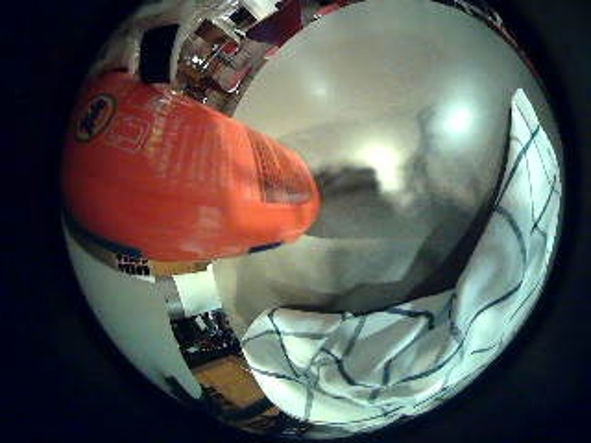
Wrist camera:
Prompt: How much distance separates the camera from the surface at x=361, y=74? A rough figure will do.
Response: I'd say 12 centimetres.

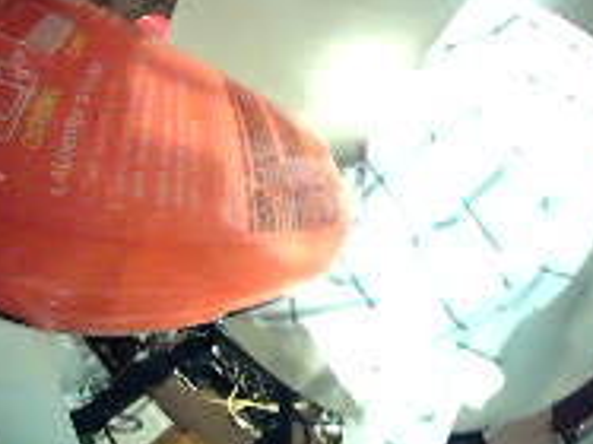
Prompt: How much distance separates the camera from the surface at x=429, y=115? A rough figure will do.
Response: I'd say 15 centimetres.

